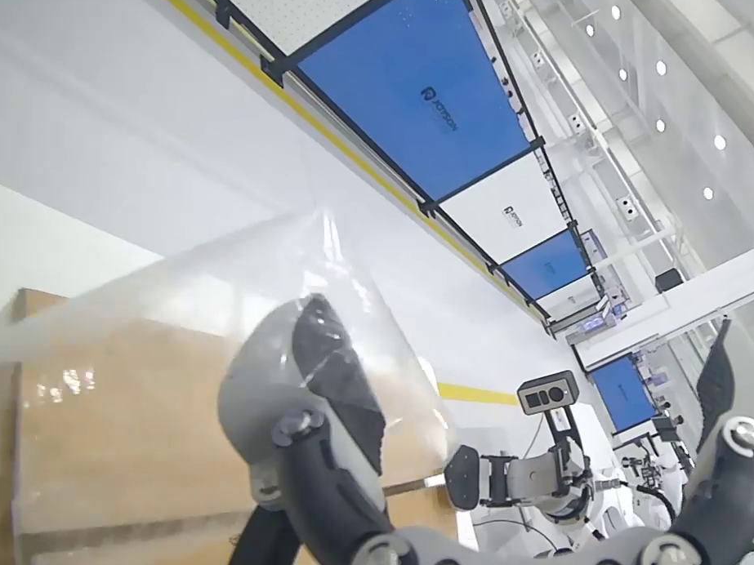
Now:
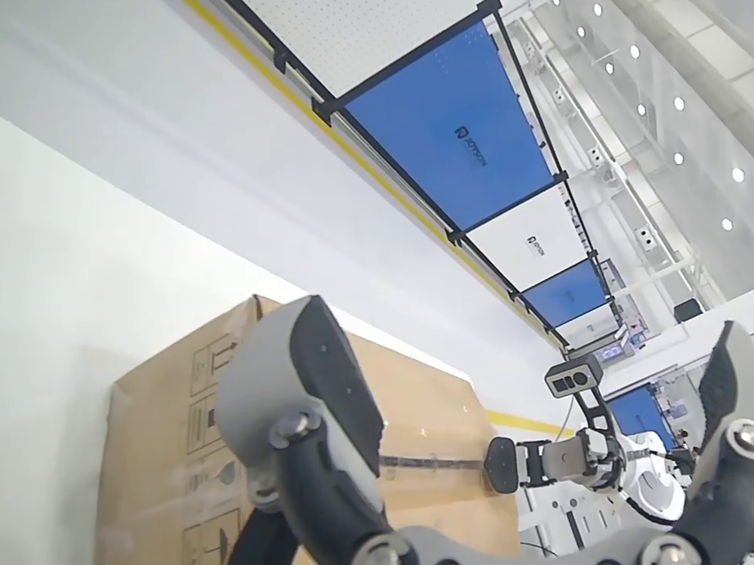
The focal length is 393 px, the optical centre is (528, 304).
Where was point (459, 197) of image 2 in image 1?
[430, 165]
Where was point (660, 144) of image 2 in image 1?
[642, 110]
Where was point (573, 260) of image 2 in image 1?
[553, 230]
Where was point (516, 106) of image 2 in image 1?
[490, 71]
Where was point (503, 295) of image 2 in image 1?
[481, 268]
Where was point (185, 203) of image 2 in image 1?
[110, 174]
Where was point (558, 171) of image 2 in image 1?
[534, 137]
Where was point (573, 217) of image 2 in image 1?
[553, 187]
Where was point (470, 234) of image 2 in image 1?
[443, 205]
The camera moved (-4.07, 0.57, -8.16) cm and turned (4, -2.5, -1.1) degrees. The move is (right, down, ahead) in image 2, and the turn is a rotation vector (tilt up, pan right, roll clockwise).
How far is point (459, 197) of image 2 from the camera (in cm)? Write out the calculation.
In image 1: (430, 165)
Lens distortion: small
Without the rotation = (430, 165) rotated by (-4, 2.5, 1.1) degrees = (452, 195)
Disparity in x = 452 − 459 = -7 px, too small to triangulate
Estimated depth ≈ 300.9 cm
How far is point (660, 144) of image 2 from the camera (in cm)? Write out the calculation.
In image 1: (642, 110)
Lens distortion: small
Without the rotation = (642, 110) rotated by (-4, 2.5, 1.1) degrees = (660, 143)
Disparity in y = 143 − 144 = -1 px, too small to triangulate
Estimated depth ≈ 690.5 cm
